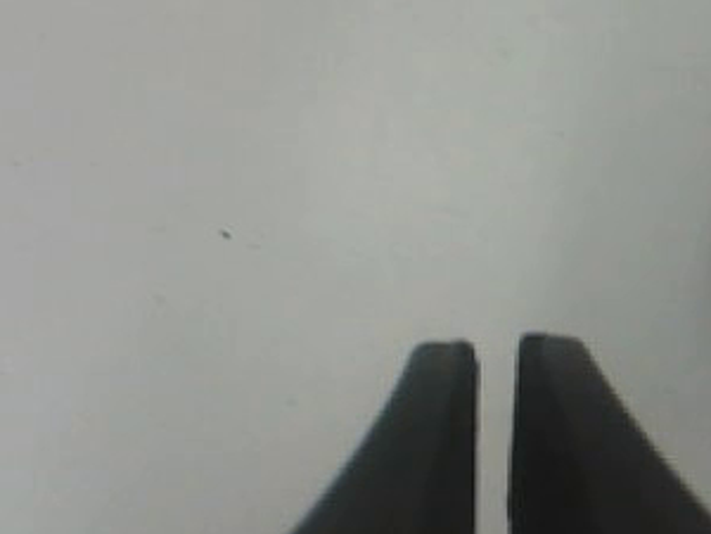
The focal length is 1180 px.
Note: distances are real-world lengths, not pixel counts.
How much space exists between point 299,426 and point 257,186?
0.05 metres

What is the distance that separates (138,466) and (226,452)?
19 millimetres

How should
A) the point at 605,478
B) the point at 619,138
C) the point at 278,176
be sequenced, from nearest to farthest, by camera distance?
the point at 605,478, the point at 619,138, the point at 278,176

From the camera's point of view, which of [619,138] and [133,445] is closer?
[619,138]

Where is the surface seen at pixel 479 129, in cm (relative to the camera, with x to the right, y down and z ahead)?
(2.3, -2.5, 21.5)

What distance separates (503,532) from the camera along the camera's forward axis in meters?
0.23

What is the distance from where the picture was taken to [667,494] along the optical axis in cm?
8.8

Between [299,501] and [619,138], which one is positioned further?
[299,501]

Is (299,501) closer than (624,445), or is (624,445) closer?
(624,445)

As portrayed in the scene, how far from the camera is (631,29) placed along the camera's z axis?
204mm

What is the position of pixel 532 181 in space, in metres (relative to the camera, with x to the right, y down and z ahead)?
(0.032, -0.015, 0.214)

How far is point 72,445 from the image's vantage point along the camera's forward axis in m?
0.25

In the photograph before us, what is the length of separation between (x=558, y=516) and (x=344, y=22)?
0.15 metres

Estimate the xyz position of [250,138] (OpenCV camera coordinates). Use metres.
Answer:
(-0.020, -0.025, 0.230)

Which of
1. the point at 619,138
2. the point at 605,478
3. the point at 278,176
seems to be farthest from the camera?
the point at 278,176

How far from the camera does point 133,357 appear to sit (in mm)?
245

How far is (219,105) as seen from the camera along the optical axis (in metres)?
0.23

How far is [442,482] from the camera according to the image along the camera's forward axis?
0.09 m

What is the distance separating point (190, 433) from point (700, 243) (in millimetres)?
106

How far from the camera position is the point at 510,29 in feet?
0.69

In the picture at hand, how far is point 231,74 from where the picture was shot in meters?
0.23

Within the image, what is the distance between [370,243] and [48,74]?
0.243 ft

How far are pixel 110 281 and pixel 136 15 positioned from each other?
0.05 meters
